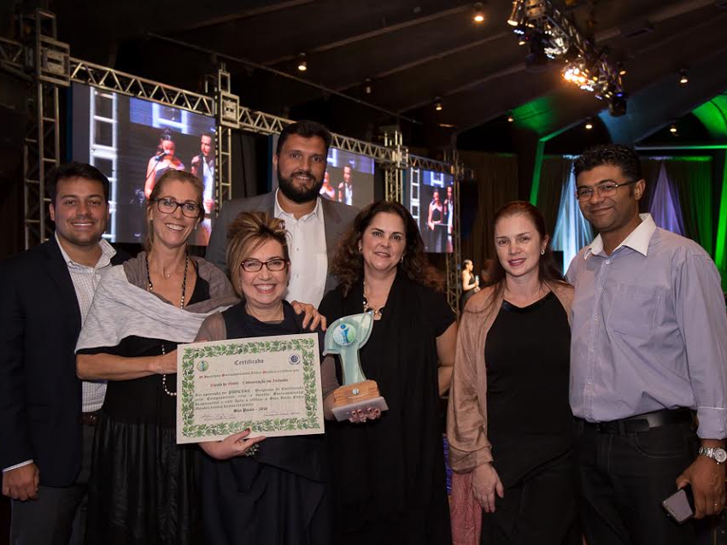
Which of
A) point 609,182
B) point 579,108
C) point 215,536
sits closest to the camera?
point 215,536

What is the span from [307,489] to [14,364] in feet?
3.61

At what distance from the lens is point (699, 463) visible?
2244 mm

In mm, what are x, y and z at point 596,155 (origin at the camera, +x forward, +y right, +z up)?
(2531, 877, 439)

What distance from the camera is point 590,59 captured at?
9531 mm

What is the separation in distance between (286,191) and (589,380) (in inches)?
60.9

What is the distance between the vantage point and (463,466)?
2471mm

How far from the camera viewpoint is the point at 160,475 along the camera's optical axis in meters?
2.15

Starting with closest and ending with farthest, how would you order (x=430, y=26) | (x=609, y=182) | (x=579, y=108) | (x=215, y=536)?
(x=215, y=536), (x=609, y=182), (x=430, y=26), (x=579, y=108)

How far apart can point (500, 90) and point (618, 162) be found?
11.3 meters

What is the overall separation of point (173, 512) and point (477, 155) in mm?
14748

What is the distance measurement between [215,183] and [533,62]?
4.16m

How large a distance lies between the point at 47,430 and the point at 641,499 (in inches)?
81.0

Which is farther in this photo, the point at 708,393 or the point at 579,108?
the point at 579,108

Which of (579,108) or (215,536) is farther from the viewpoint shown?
(579,108)

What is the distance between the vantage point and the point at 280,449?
208 cm

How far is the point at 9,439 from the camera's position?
7.34 ft

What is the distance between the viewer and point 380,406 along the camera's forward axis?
2.15 metres

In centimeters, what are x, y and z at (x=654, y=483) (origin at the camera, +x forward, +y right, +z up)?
(229, 99, -71)

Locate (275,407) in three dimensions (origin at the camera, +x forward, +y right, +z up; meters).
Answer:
(2.00, -0.26, -0.41)

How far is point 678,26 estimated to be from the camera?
454 inches

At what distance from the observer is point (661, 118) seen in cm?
1621
